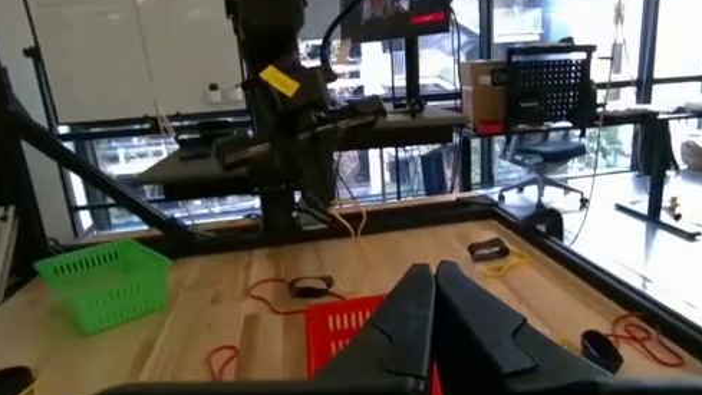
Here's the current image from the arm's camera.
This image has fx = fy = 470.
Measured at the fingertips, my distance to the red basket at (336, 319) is 34.3 cm.
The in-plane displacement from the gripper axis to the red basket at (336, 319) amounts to 6.4 cm to the left and 19.6 cm down.
